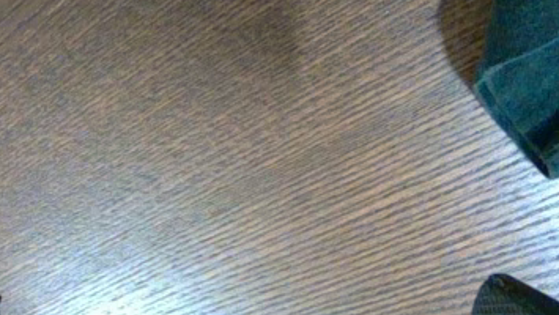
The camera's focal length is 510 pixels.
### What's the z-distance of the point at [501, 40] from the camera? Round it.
12 cm

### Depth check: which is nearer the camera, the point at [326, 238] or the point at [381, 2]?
The point at [381, 2]

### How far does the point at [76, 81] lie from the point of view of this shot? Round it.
15 cm

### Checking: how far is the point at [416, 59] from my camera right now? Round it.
14 cm

